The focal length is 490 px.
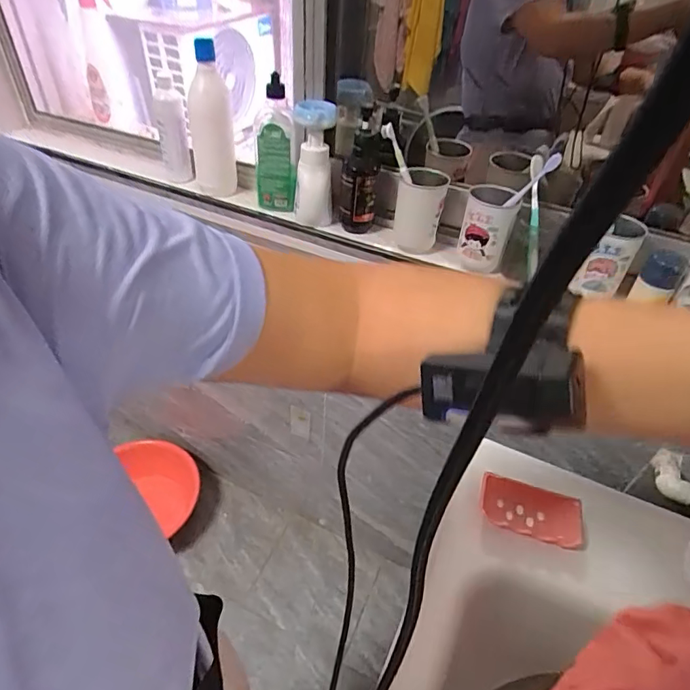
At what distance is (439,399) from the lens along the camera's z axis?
22.3 cm

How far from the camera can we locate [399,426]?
1.084m

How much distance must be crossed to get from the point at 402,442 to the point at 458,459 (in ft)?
3.346

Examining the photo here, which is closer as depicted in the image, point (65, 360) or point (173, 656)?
point (65, 360)

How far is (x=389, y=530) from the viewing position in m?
1.353

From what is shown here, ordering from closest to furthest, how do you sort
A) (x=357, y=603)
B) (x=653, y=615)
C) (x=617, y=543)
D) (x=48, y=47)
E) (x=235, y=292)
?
(x=235, y=292) < (x=653, y=615) < (x=617, y=543) < (x=48, y=47) < (x=357, y=603)

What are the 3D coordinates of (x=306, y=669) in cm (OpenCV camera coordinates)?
(-9.9, 82.1, 124.0)

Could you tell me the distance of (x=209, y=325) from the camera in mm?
225

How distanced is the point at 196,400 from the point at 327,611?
2.295ft

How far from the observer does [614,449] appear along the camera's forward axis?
0.862m

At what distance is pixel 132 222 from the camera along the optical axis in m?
0.214

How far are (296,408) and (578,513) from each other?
72.0 cm

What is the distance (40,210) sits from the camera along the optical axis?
7.58 inches

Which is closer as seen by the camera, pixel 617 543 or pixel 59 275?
pixel 59 275

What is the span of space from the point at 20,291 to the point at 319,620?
4.511 ft

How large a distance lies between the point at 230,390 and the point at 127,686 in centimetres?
111.4

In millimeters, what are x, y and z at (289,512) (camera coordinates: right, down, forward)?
(-178, 535, 1562)

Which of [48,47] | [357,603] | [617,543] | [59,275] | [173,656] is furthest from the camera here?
[357,603]

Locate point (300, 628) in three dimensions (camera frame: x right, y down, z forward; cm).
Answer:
(-11.8, 75.8, 131.1)

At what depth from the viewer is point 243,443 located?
4.857 ft

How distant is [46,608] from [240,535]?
4.574 feet

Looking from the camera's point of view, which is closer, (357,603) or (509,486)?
(509,486)

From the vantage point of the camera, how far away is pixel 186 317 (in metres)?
0.221
